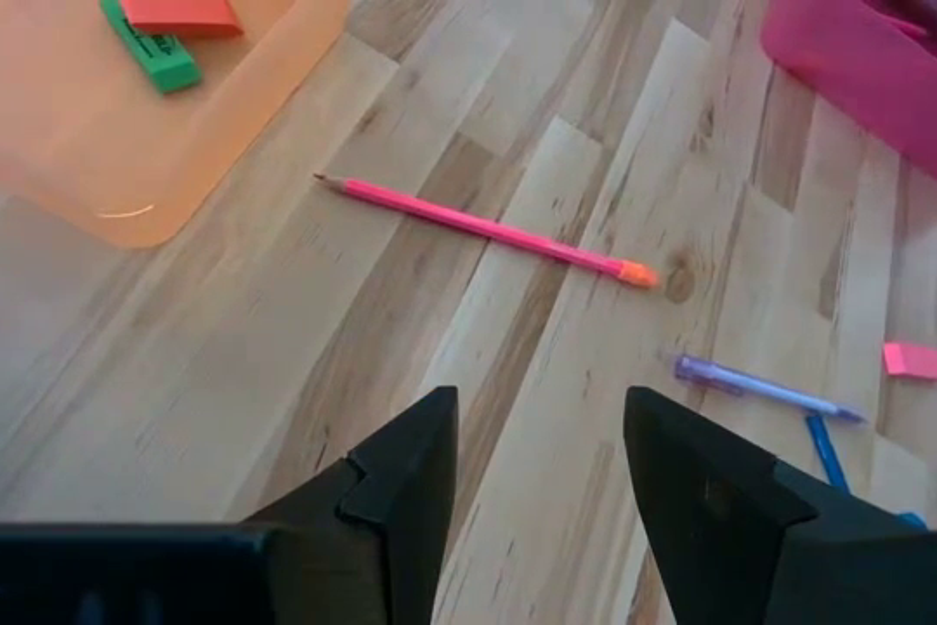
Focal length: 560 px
(1) If a laser dot intended for the green eraser at pixel (162, 58) fell on the pink pencil at pixel (637, 275), would the dot be off to the right or left of where it should be?
Solution: right
(2) In the image, which direction should the pink pencil at pixel (637, 275) be nudged to increase its distance from the green eraser at pixel (162, 58), left or right?
Solution: right
